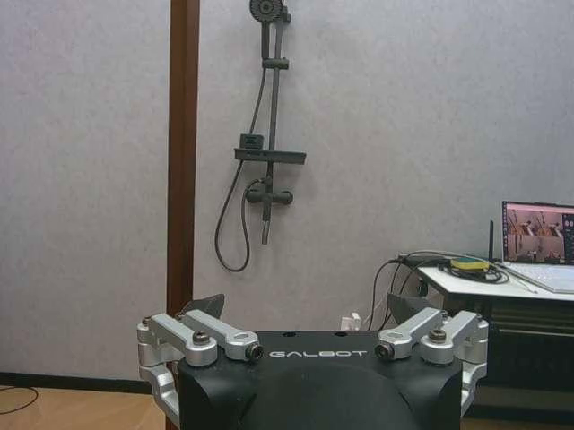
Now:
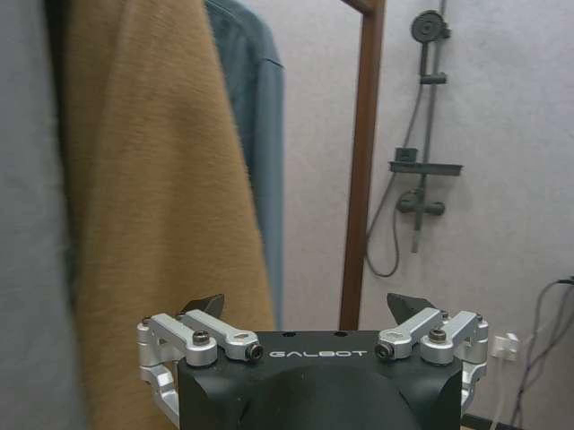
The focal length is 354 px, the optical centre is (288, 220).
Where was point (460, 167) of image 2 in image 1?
[305, 156]
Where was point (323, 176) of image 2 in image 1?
[163, 165]
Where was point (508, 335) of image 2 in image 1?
[352, 315]
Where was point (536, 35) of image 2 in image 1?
[365, 31]
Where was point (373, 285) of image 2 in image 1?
[225, 280]
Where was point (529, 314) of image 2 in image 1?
[368, 294]
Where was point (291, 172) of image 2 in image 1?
[126, 159]
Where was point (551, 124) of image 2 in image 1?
[380, 116]
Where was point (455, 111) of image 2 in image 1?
[298, 99]
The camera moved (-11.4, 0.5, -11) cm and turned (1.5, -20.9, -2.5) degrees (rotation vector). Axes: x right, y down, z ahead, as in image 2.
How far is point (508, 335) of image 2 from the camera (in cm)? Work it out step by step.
Same point in image 1: (352, 315)
Lens distortion: small
Corrected for the turn = (352, 315) rotated by (-1.5, 20.9, 2.5) degrees = (498, 346)
Disparity in y = 346 - 335 = 11 px
Pixels from centre = 346 - 220 = 126 px
Depth = (focal length * move down - pixels from centre * move ahead) / disparity = (354 * 0.5 - 126 * (-11)) / 11 = (177 - (-1386)) / 11 = 1563 / 11 = 142.1 cm
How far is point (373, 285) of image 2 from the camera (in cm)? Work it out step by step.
Same point in image 1: (225, 280)
Lens distortion: small
Corrected for the turn = (225, 280) rotated by (-1.5, 20.9, 2.5) degrees = (353, 290)
Disparity in x = 353 - 373 = -20 px
Pixels from centre = 353 - 288 = 65 px
Depth = (focal length * move right - pixels from centre * move ahead) / disparity = (354 * (-11.4) - 65 * (-11)) / (-20) = (-4035.6 - (-715)) / (-20) = -3320.6 / (-20) = 166.0 cm
